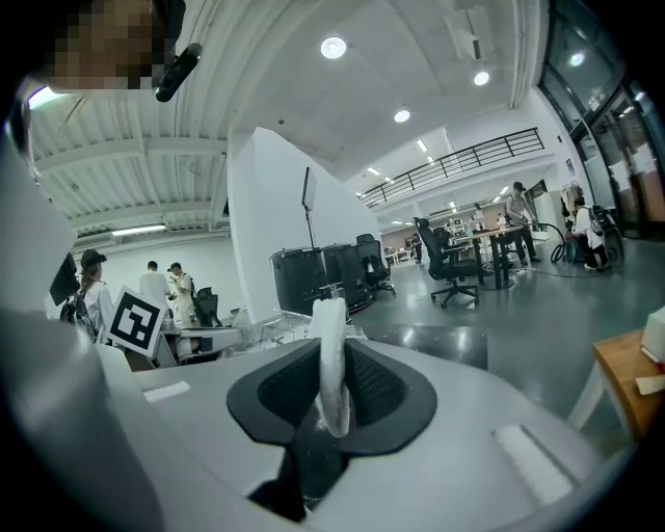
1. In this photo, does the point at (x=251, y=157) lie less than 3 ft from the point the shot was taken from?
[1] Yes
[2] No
2
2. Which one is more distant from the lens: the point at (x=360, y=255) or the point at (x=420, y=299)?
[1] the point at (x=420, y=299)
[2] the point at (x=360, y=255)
2
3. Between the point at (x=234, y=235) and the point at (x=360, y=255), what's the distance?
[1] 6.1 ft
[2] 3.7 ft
1
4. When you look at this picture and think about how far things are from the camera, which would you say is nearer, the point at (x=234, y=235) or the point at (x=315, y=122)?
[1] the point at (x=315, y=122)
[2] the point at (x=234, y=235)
2
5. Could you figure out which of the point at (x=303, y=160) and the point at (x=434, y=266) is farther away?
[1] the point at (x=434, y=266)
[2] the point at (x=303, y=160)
2
